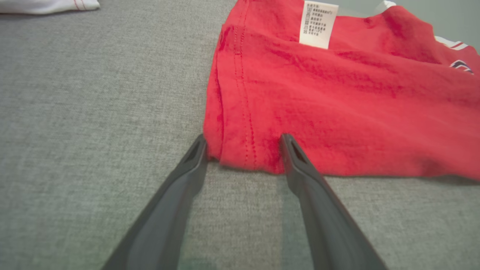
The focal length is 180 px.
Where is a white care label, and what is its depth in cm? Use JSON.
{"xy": [319, 15], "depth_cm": 13.7}
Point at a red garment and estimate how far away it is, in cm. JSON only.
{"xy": [370, 99], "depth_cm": 13.2}
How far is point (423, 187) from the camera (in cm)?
10.4
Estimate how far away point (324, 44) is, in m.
0.152
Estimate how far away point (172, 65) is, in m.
0.121
